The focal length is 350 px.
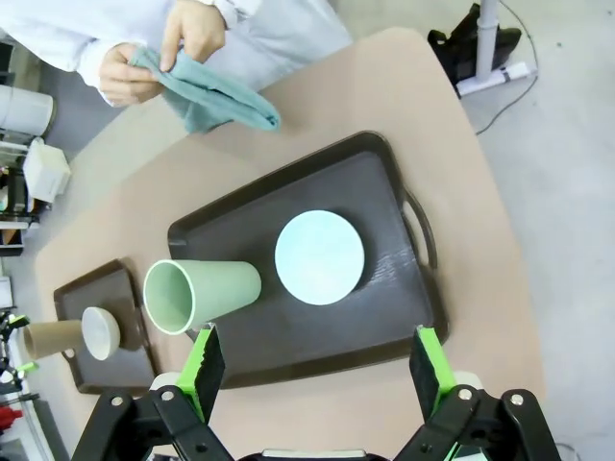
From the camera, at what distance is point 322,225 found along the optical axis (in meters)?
0.423

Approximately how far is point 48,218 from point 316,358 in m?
3.055

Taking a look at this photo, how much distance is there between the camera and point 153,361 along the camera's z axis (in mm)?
616

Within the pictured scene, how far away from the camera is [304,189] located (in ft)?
1.600

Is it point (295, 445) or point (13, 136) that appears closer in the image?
point (295, 445)

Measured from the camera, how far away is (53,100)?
2.531m

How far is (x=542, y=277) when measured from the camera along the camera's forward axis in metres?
1.085

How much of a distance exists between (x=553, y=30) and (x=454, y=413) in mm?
1630

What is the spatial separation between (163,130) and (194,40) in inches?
66.89

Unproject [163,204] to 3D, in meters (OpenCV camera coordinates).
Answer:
(-0.266, -0.063, 0.602)

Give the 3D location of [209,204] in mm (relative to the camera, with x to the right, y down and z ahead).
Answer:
(-151, -53, 519)

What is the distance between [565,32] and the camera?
38.65 inches

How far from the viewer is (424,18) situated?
1.241m

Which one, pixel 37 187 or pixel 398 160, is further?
pixel 37 187

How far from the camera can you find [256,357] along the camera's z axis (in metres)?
0.521

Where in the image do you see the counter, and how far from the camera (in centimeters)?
[394, 81], 43.8 centimeters

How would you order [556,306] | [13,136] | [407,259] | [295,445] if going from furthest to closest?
[13,136], [556,306], [295,445], [407,259]

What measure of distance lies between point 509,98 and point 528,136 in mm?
170
